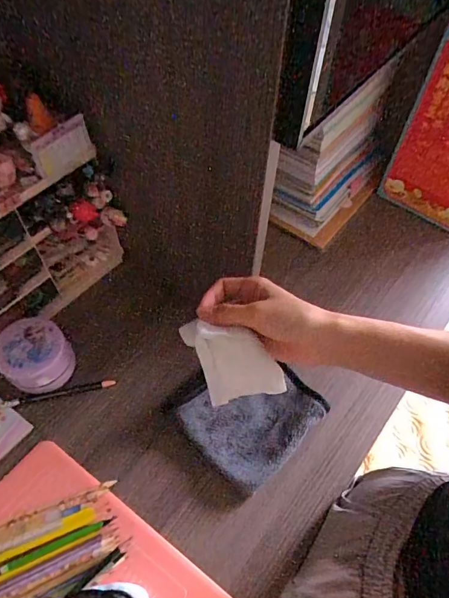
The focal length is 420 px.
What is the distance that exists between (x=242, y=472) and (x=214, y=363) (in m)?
0.185

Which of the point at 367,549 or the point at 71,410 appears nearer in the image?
the point at 367,549

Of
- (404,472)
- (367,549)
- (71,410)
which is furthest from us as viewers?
(71,410)

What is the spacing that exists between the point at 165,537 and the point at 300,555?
5.90 inches

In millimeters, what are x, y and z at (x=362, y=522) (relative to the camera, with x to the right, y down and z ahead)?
(127, 209, 357)

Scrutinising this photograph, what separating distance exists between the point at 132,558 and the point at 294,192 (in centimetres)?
54.5

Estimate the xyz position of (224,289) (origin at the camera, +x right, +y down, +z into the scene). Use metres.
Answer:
(0.000, -0.003, 0.371)

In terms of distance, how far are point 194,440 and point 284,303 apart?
227mm

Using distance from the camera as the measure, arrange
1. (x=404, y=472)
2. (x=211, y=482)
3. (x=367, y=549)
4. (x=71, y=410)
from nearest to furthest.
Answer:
(x=367, y=549) < (x=404, y=472) < (x=211, y=482) < (x=71, y=410)

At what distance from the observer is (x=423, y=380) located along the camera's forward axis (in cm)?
33.5

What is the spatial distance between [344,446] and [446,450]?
0.387 m

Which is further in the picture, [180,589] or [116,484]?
[116,484]

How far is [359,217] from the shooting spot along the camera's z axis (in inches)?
28.64

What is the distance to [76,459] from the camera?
0.473 meters

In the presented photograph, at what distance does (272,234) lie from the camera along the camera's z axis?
0.684m

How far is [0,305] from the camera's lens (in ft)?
1.657

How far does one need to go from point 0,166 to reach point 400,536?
51.7cm

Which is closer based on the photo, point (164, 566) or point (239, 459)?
point (164, 566)

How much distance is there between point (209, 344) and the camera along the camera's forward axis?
0.341 metres

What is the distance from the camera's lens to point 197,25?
363 mm

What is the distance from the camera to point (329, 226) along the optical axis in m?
0.701

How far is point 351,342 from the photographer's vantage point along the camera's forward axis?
0.337 meters

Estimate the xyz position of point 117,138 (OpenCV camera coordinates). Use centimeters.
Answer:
(-11.8, -16.9, 49.8)
